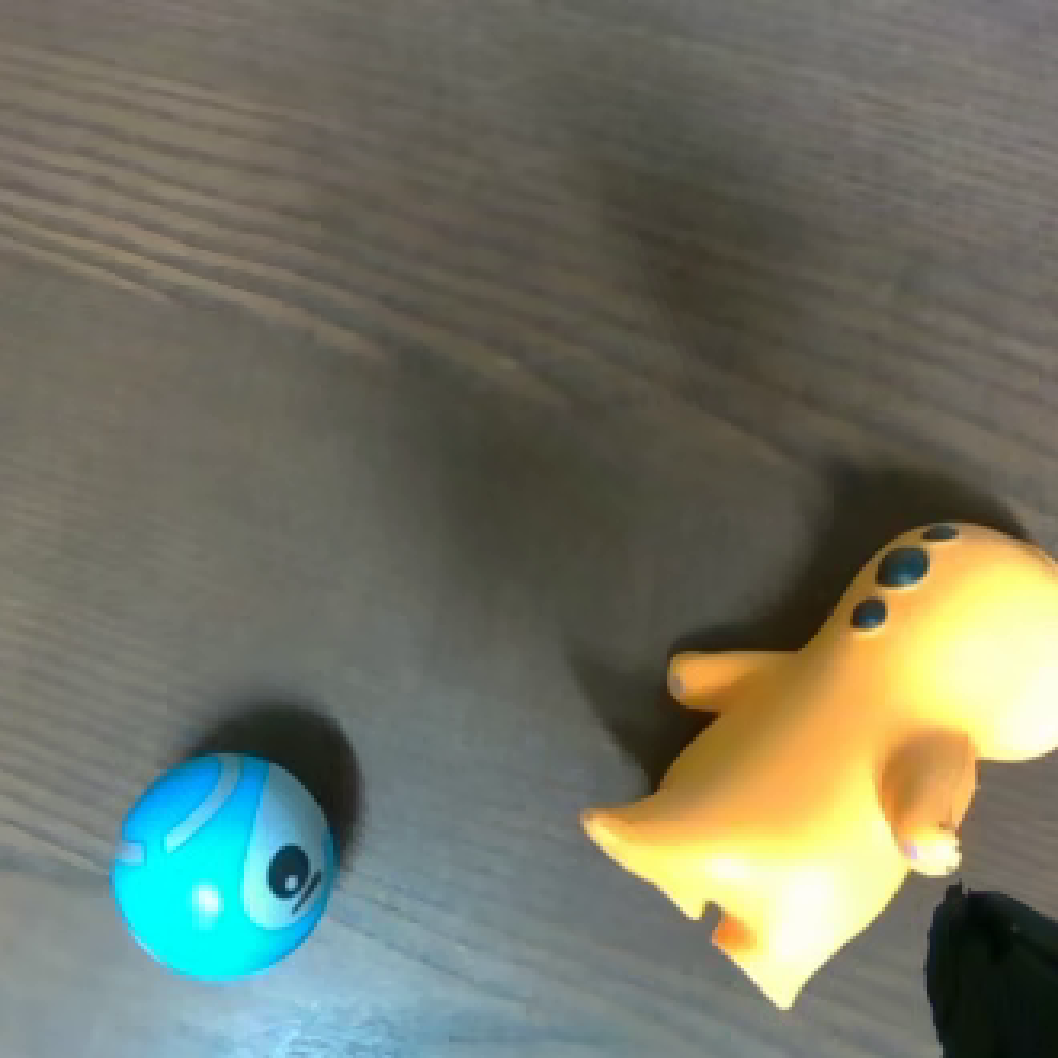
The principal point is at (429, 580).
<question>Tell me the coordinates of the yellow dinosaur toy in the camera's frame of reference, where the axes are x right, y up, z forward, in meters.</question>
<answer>0.094, -0.055, 0.256</answer>
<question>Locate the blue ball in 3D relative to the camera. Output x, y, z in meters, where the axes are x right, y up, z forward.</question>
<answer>-0.051, -0.068, 0.261</answer>
